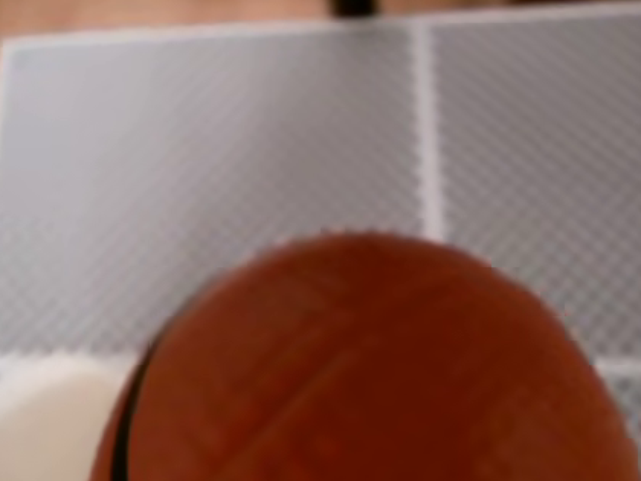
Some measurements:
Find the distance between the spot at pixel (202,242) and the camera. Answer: Maybe 31.0 cm.
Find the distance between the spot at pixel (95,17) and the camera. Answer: Maybe 93.1 cm.
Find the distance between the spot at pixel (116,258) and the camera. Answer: Maybe 31.3 cm.
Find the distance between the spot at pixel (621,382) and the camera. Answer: Maybe 28.0 cm.
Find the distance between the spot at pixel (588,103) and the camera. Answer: Maybe 30.5 cm.
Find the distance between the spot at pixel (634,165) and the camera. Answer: Maybe 29.6 cm.
